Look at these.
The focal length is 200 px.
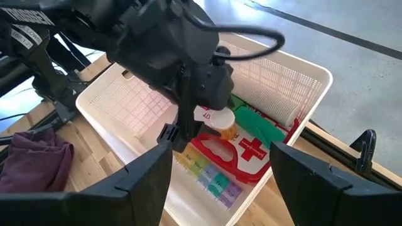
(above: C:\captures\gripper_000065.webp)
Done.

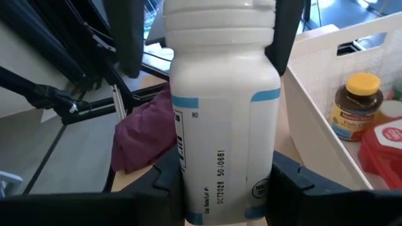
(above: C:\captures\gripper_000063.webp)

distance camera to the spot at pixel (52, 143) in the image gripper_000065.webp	602 mm
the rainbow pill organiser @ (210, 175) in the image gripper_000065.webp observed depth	465 mm
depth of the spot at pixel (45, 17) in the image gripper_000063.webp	2269 mm
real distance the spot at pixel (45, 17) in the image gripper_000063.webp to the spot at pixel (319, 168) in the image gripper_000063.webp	3009 mm
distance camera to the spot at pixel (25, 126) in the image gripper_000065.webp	721 mm
